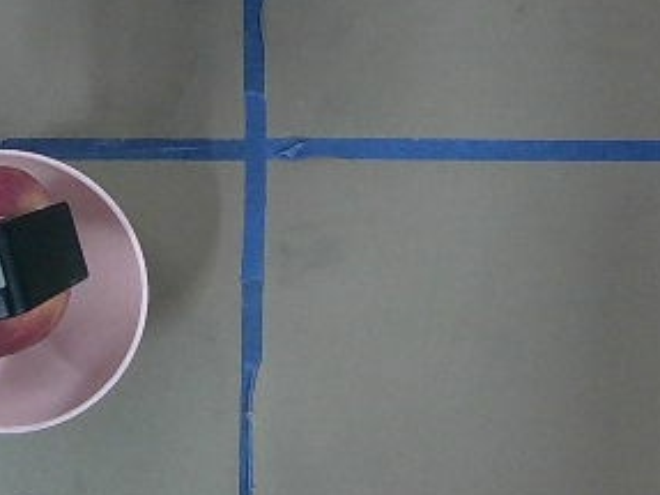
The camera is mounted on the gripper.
Estimate depth: the point at (536,19). Report lengths in centimeters. Round it.

roughly 50 cm

how about the point at (612,461), is it farther than 100 cm from the camera
Return a boolean.

false

How far is the point at (484,111) from where the picture was taken? Report lengths in centimeters. Round it.

roughly 50 cm

How far away from the viewer does the point at (132,132) sit? Report lengths in centimeters. Round it.

roughly 49 cm

Distance of the point at (536,19) relative to the point at (635,286)? Report lengths in centimeters. Round it.

roughly 14 cm

